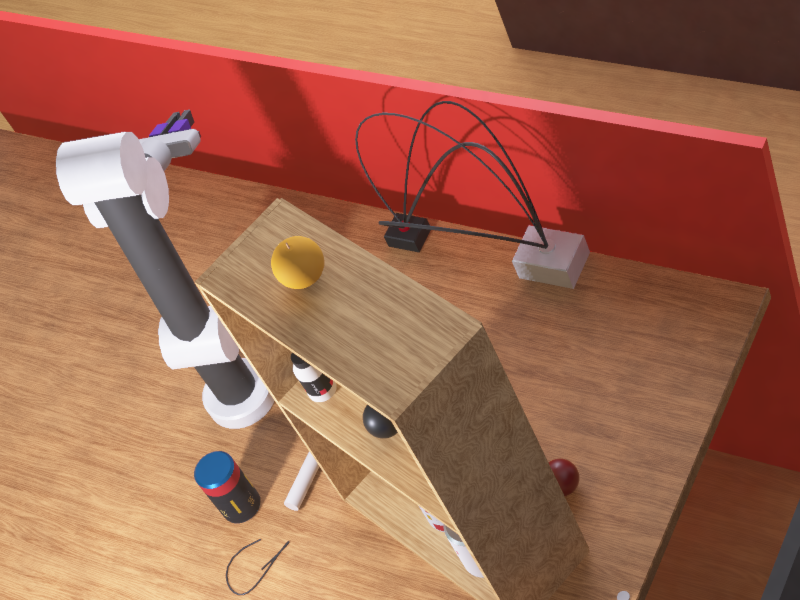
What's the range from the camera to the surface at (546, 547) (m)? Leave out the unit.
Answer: 2.50
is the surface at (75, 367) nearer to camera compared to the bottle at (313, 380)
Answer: No
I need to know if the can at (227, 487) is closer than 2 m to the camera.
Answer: No
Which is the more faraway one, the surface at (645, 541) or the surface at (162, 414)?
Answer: surface at (162, 414)
